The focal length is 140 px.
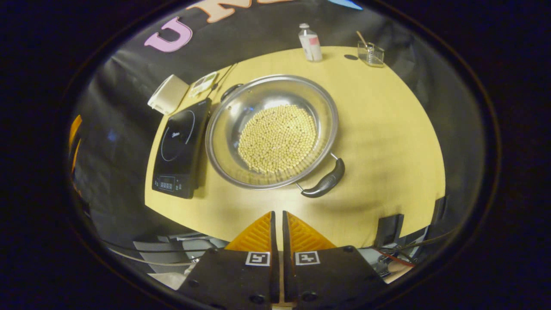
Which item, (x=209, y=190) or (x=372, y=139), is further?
(x=209, y=190)

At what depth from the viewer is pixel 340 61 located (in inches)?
12.95

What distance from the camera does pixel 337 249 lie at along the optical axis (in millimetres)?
62

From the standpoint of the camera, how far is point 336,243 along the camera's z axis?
8.13 inches

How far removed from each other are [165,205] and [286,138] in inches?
22.42

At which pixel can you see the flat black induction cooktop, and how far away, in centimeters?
[181,148], 35.7 centimeters

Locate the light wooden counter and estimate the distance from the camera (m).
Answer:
[387,129], 0.233 m

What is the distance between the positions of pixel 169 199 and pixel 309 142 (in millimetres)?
561

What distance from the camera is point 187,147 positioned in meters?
0.345

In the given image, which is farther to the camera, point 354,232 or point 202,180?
point 202,180

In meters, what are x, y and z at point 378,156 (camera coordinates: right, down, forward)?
(0.210, -0.005, 0.229)

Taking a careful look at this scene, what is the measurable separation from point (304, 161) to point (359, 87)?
0.289 metres

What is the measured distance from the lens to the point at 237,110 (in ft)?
1.081

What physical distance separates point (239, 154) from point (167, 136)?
359mm

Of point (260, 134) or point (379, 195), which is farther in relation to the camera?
point (260, 134)

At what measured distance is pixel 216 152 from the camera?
0.281m

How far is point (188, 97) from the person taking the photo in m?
0.566

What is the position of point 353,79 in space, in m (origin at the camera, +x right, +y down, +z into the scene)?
(0.228, -0.266, 0.297)

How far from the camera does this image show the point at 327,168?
259 mm
